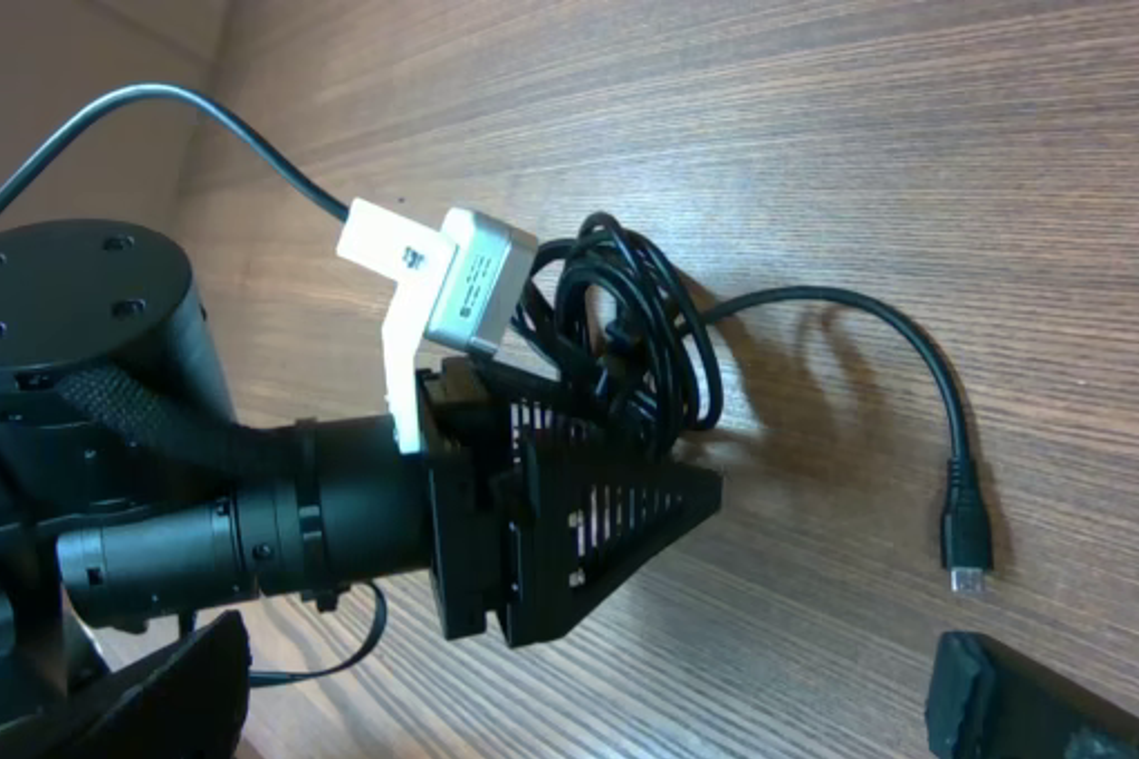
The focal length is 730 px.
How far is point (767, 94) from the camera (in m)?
0.335
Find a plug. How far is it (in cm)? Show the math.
Location: (968, 550)
Edges: (967, 458), (967, 592)
Span in pixels = 592 - 458 = 134 px
True span: about 4.5 cm
Depth = focal length * true span / span in pixels = 730 * 4.5 / 134 = 24.5 cm
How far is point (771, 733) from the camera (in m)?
0.281
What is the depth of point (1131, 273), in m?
0.231
